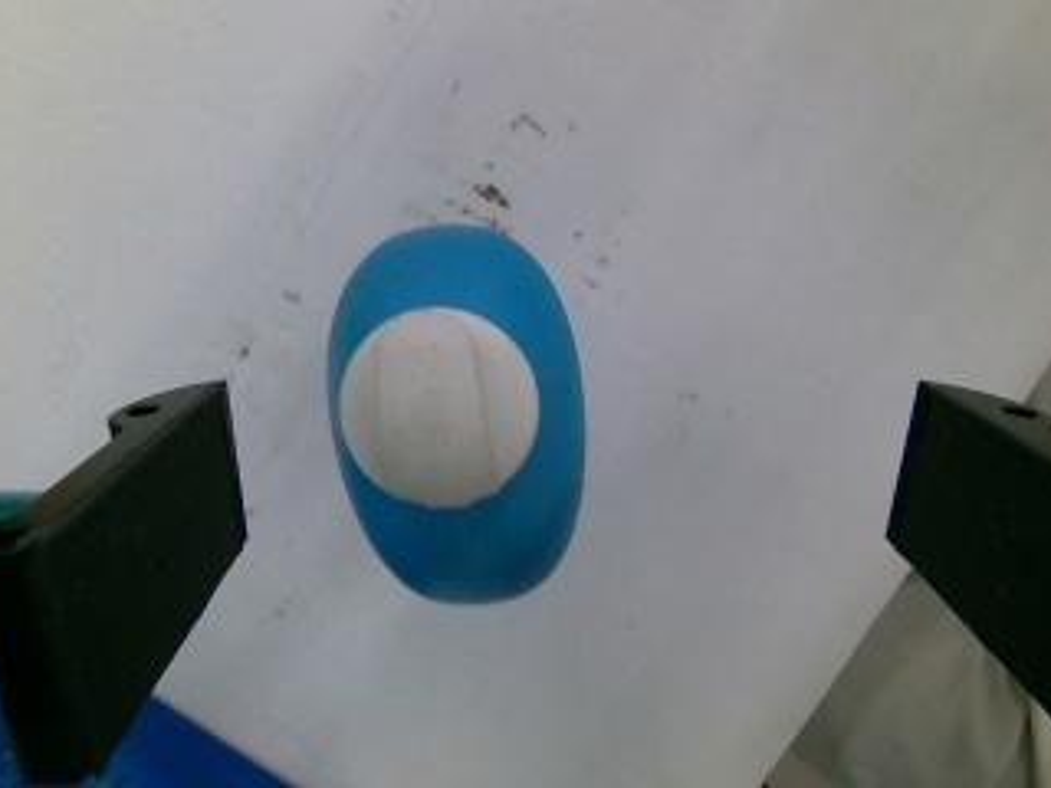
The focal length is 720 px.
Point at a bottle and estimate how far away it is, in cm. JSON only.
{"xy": [458, 435], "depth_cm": 10.8}
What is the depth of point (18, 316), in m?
0.307
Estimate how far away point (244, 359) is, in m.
0.306
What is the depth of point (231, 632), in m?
0.313
